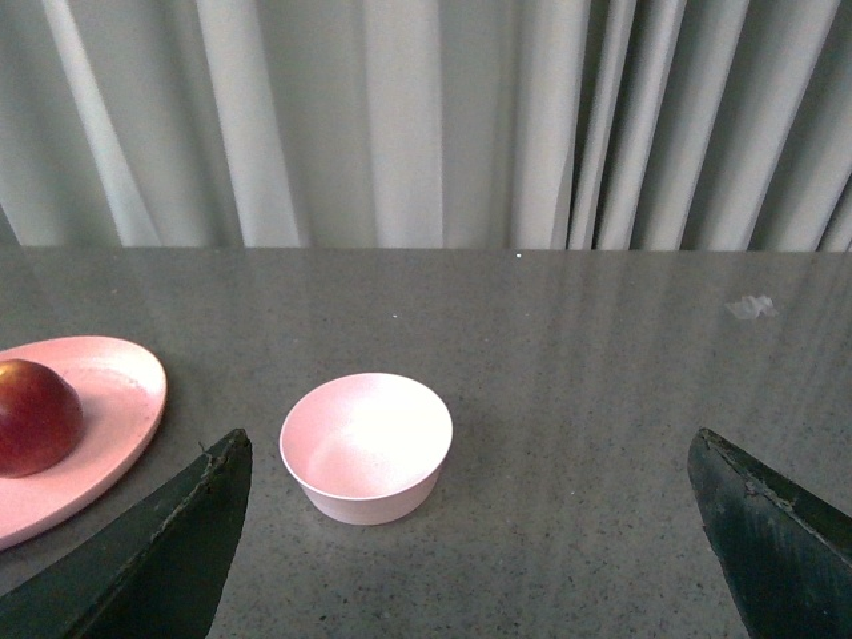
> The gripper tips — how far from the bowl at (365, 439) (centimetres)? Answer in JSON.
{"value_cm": 33.4}
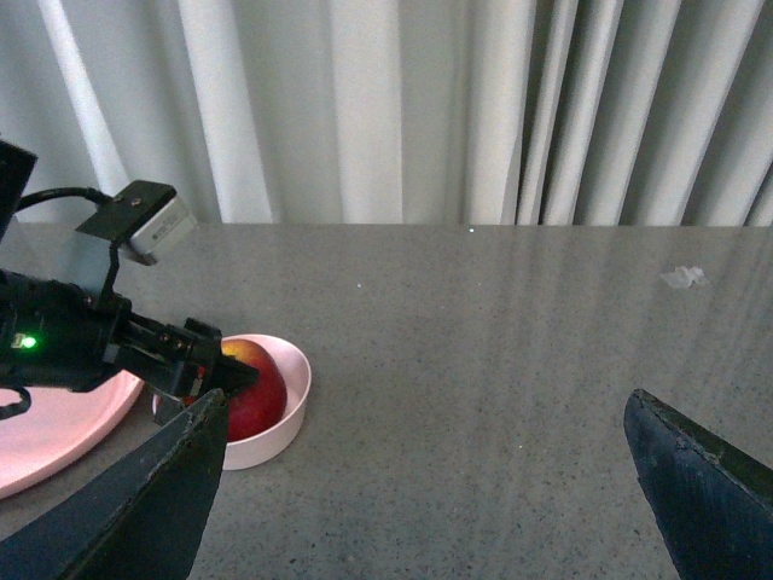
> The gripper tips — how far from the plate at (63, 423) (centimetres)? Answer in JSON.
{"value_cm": 40.8}
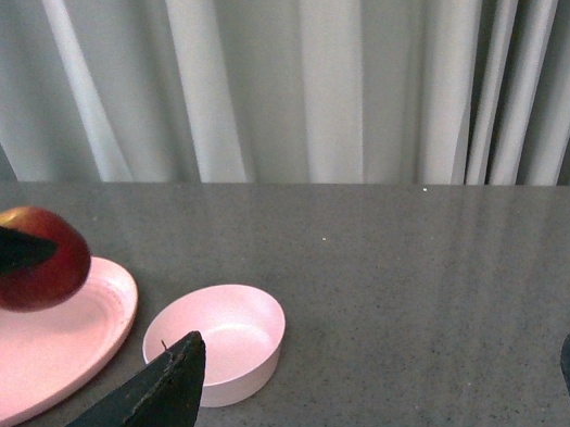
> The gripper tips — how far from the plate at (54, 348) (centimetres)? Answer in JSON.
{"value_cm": 42.9}
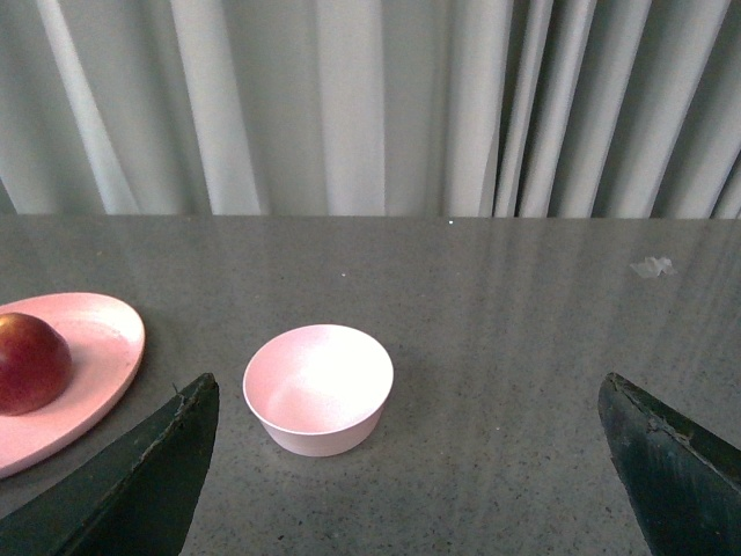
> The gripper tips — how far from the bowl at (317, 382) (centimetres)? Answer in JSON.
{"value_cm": 33.5}
